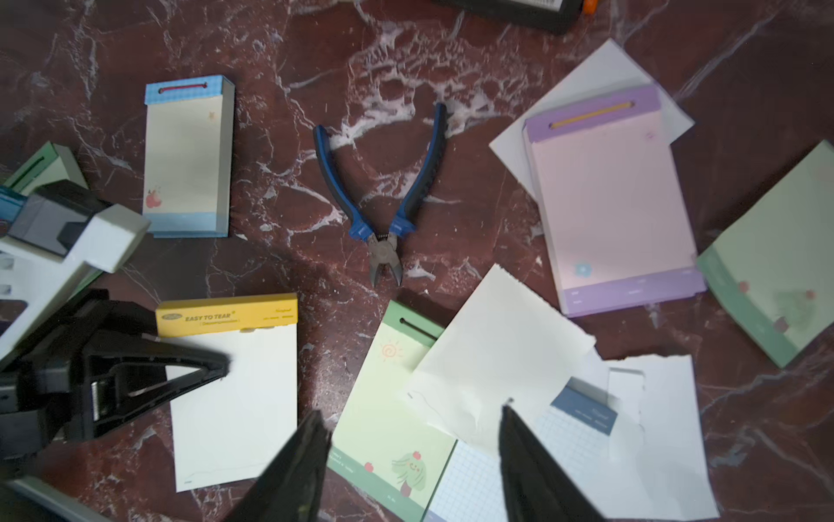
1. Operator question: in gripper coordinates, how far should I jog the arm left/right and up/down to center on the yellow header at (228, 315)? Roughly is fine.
14 centimetres left, then 5 centimetres down
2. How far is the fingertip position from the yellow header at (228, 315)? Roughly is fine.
~19 centimetres
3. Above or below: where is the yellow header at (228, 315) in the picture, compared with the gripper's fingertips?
above
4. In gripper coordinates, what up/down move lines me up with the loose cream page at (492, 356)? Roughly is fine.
7 centimetres down
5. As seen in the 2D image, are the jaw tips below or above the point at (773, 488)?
above
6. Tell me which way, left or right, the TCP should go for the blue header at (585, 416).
right
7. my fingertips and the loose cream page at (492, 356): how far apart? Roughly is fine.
~14 centimetres
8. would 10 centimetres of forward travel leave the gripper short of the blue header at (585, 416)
no
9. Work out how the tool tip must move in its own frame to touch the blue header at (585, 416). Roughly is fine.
13 centimetres right, then 10 centimetres down, then 8 centimetres forward
